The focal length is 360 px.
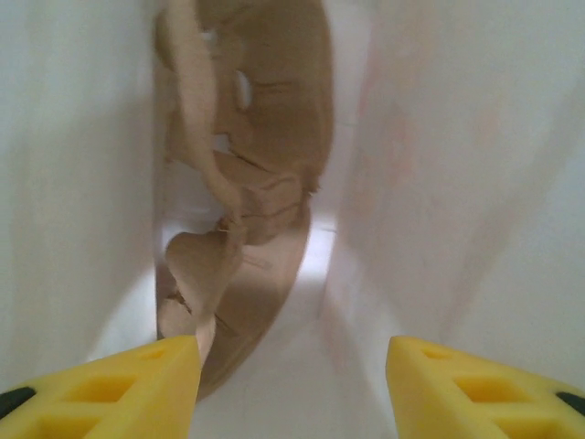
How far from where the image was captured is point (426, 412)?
69mm

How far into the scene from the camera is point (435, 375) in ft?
0.227

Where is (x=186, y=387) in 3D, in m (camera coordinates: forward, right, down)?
(0.084, -0.024, 0.039)

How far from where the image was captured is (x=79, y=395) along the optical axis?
67 millimetres

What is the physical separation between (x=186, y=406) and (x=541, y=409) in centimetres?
7.1

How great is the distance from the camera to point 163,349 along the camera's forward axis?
0.082 meters

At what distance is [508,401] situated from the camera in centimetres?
6.7

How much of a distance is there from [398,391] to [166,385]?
53 millimetres

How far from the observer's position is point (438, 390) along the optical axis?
6.5cm

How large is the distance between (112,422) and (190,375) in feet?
0.109

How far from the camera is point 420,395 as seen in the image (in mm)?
72

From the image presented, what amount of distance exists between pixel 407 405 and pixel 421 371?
0.013 metres

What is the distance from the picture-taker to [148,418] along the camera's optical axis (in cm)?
6.3

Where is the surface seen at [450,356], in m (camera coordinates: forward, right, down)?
(0.078, 0.035, 0.030)
